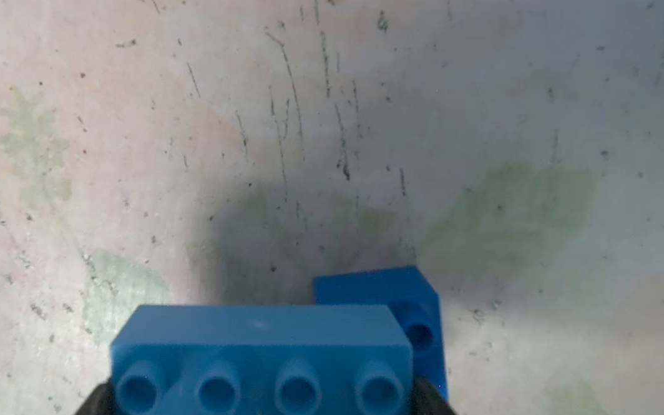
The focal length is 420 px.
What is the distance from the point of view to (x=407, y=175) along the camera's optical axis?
131 mm

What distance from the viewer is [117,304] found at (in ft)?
0.429

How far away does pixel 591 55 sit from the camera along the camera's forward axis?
130 millimetres

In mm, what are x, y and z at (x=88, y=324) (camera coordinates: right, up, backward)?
(-80, -36, -131)

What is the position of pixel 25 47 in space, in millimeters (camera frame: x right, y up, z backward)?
(-94, 45, -110)

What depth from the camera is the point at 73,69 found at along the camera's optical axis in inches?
4.48

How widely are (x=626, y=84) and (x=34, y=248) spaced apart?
7.18 inches

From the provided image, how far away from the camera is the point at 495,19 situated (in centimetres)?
12.5

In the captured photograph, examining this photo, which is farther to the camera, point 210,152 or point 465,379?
point 465,379

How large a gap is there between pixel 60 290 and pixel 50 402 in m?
0.038

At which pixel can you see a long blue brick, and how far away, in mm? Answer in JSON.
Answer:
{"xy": [259, 348], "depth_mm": 82}

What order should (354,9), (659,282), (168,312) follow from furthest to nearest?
(659,282)
(354,9)
(168,312)

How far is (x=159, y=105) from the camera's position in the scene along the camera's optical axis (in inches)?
4.68

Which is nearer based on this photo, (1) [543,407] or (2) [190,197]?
(2) [190,197]

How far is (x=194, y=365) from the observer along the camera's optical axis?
0.262ft

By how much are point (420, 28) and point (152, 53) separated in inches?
3.09

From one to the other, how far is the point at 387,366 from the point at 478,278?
0.064 m

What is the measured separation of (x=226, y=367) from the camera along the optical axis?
0.080m
